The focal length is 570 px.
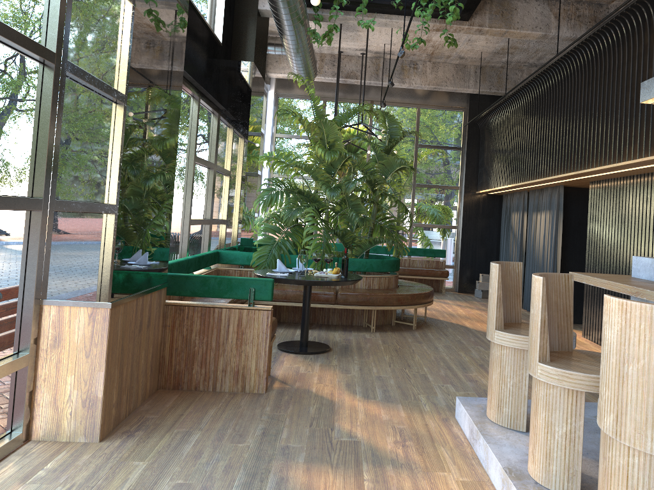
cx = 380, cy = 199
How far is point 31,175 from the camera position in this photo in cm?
310

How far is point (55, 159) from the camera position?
126 inches

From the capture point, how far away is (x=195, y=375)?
4.19m

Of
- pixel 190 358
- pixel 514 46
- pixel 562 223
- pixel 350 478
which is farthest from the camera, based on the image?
pixel 514 46

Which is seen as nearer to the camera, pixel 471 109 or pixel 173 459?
pixel 173 459

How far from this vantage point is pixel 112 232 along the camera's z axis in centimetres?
321

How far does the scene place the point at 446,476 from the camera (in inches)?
119

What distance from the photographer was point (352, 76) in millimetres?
10752

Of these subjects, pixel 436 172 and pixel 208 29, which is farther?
pixel 436 172

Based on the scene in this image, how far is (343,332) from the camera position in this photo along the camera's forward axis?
21.9ft

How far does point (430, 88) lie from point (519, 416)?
27.5 feet

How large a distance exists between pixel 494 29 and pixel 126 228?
18.7 ft

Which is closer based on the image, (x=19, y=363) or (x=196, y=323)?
(x=19, y=363)

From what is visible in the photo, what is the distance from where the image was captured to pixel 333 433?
352cm

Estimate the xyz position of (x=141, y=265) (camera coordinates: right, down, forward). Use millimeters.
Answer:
(-1544, 426, 3655)

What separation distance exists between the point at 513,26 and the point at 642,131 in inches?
114

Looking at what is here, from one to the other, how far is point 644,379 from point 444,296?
8.91 metres

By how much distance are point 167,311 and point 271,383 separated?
3.28ft

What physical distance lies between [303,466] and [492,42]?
797 centimetres

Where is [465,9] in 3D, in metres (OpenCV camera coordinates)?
(1.05, -2.38, 7.10)

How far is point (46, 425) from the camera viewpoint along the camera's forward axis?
3148 mm

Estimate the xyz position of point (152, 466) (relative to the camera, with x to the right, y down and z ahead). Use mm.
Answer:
(-1173, 1373, 2913)

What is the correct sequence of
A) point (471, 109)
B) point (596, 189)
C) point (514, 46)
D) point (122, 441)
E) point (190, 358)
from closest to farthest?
point (122, 441), point (190, 358), point (596, 189), point (514, 46), point (471, 109)
